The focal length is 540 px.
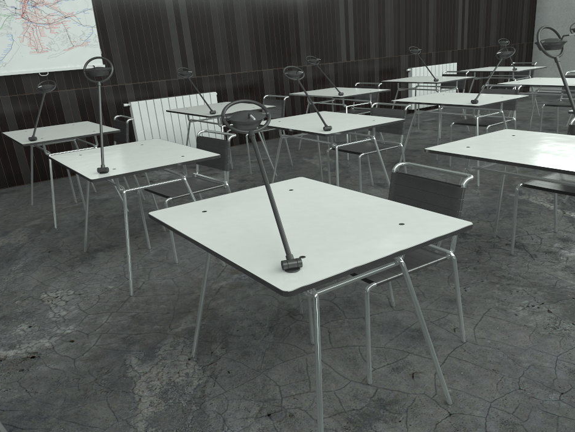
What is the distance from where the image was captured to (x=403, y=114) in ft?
13.3

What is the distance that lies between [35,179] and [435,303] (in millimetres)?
4560

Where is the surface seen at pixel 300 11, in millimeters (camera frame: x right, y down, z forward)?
(173, -2629, 6968)

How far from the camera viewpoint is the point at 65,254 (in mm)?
3518

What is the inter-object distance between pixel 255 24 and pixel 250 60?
0.43m

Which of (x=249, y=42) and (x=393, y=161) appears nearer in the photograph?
(x=393, y=161)

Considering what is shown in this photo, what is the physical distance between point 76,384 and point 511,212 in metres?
2.89

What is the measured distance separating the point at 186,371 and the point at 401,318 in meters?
0.97

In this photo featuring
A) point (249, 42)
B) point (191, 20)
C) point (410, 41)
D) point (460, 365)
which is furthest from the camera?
point (410, 41)

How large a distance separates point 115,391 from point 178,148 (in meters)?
1.56

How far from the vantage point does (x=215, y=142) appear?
338 cm

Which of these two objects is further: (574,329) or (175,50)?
(175,50)

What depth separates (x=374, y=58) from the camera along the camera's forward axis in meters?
7.84

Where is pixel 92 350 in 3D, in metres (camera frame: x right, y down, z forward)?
(-0.85, 0.58, 2.37)

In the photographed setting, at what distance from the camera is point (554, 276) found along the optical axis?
270 cm

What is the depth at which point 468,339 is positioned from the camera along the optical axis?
2225mm

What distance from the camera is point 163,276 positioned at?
10.1 feet

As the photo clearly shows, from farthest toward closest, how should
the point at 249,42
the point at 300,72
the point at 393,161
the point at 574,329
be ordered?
the point at 249,42, the point at 393,161, the point at 300,72, the point at 574,329

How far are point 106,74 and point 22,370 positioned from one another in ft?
4.76

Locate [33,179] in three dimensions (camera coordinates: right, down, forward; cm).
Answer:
(-261, -38, 558)

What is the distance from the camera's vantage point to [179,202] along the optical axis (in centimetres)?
450

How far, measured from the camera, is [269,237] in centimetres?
163
